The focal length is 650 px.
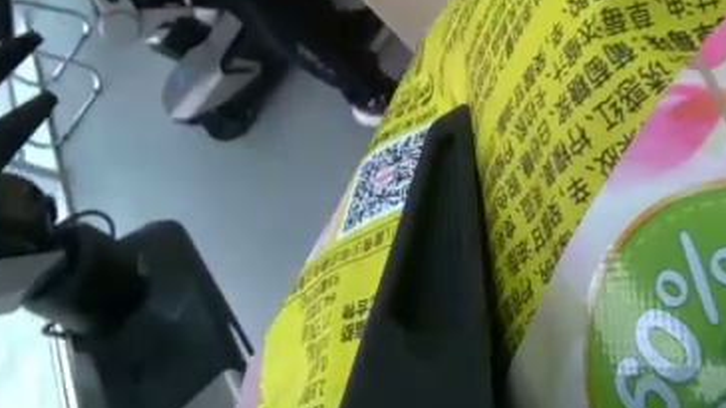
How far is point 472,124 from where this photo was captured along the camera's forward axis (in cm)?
10.8

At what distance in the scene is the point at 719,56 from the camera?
2.49 inches

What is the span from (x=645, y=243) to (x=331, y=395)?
69mm

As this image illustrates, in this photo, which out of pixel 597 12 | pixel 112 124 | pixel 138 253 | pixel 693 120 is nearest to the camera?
pixel 693 120

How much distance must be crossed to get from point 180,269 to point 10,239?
5.19 inches

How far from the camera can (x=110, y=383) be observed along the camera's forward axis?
0.56 meters

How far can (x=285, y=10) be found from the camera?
1300 mm

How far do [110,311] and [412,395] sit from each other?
54.7cm

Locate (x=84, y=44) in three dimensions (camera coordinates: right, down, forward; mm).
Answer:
(-1107, -647, 2724)

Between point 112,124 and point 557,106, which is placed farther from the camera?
point 112,124

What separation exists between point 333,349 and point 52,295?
0.48 m

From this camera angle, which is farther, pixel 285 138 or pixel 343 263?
pixel 285 138

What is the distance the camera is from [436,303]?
8.4 centimetres

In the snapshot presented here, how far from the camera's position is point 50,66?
110.90 inches

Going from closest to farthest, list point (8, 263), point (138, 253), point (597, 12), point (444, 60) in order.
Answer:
point (597, 12), point (444, 60), point (8, 263), point (138, 253)

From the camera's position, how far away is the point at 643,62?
0.253 feet

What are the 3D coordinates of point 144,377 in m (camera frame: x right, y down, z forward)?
(-0.170, 0.136, 0.543)

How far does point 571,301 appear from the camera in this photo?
7.1cm

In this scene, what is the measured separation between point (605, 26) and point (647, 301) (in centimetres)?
3.9

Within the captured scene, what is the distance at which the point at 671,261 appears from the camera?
0.06 meters

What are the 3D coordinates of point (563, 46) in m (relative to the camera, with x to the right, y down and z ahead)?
(0.028, -0.022, 0.086)

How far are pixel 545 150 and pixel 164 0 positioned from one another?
1.84m

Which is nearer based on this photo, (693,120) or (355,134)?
(693,120)
